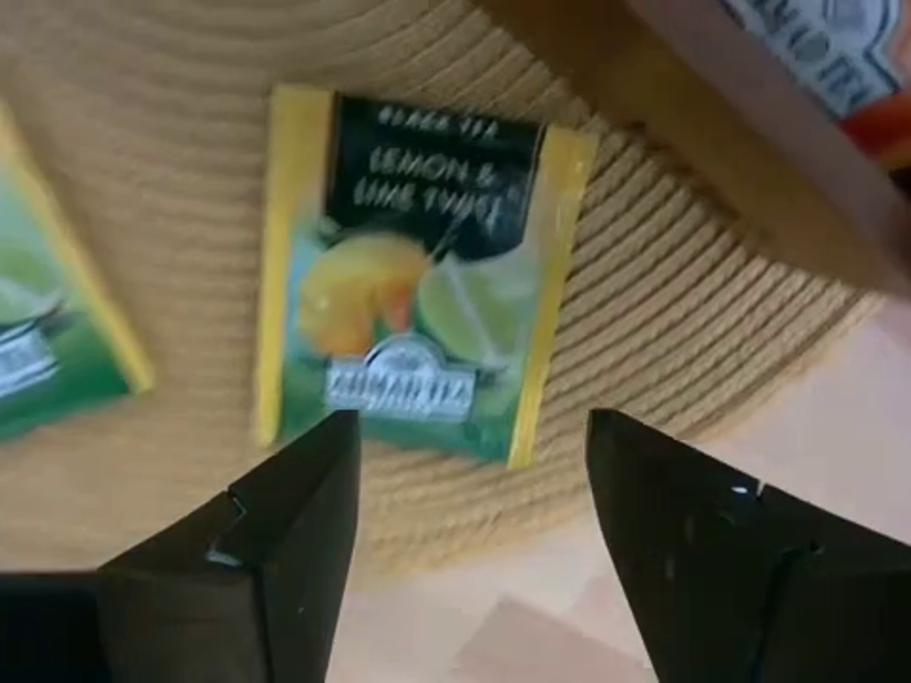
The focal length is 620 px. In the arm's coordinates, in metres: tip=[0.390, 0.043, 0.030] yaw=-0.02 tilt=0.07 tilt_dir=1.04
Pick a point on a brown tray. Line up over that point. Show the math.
Brown tray: at (735, 131)
Going straight down, the gripper lands at: (469, 377)
Offset right in the image: about 0.040 m
Offset up in the image: about 0.052 m
Image right, in the arm's axes = (cos(yaw), sin(yaw)) = (cos(-0.02), sin(-0.02)) = (1.000, -0.020)
Image up, in the arm's axes = (-sin(yaw), cos(yaw)) = (0.020, 1.000)
Move = offset right * image right + offset up * image up = 0.040 * (1.000, -0.020) + 0.052 * (0.020, 1.000) = (0.041, 0.051) m
Target = tip + move = (0.390, 0.043) + (0.041, 0.051) = (0.431, 0.094) m
Distance to move = sqrt(0.041^2 + 0.051^2) = 0.065 m
Lined up before the move (within 0.02 m)? 0.065 >= 0.02, so no
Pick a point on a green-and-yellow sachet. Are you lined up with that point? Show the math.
Green-and-yellow sachet: at (416, 276)
Going straight down, the gripper lands at: (469, 377)
Offset right in the image: about -0.011 m
Offset up in the image: about 0.023 m
Image right, in the arm's axes = (cos(yaw), sin(yaw)) = (cos(-0.02), sin(-0.02)) = (1.000, -0.020)
Image up, in the arm's axes = (-sin(yaw), cos(yaw)) = (0.020, 1.000)
Move = offset right * image right + offset up * image up = -0.011 * (1.000, -0.020) + 0.023 * (0.020, 1.000) = (-0.011, 0.023) m
Target = tip + move = (0.390, 0.043) + (-0.011, 0.023) = (0.379, 0.066) m
Distance to move = sqrt((-0.011)^2 + 0.023^2) = 0.025 m
Lined up (within 0.02 m)? 0.025 >= 0.02, so no
